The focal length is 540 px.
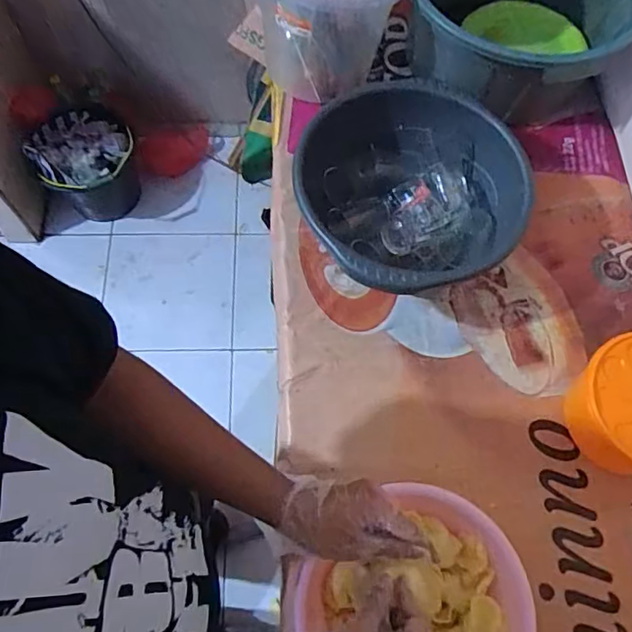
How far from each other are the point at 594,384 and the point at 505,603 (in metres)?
0.31

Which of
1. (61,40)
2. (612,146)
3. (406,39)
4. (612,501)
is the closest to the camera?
(612,501)

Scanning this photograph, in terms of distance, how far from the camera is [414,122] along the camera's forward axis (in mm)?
904

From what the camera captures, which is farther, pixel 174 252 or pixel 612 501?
pixel 174 252

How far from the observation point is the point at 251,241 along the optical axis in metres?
1.75

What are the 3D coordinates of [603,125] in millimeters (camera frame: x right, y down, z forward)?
(551, -366, 1044)

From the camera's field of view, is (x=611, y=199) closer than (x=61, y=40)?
Yes

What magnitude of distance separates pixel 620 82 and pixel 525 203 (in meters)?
0.40

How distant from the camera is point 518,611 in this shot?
2.123 ft

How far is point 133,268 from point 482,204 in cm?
117.8

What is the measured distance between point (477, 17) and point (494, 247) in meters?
0.50

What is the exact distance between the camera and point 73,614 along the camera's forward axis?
11.28 inches

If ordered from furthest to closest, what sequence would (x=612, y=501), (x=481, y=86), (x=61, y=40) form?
(x=61, y=40) → (x=481, y=86) → (x=612, y=501)

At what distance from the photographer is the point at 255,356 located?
1642mm

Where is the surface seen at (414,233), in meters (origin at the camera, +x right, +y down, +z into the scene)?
(0.153, -0.128, 0.843)

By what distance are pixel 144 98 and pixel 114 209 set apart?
0.38 metres

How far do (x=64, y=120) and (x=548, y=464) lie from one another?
150.8cm

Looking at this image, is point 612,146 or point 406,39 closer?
point 612,146

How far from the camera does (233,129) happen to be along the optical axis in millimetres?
1864

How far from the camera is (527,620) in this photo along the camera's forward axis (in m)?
0.64

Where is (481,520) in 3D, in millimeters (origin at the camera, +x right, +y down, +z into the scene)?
(206, 256, 680)

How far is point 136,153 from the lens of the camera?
1752mm

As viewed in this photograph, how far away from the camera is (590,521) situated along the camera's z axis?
0.77m
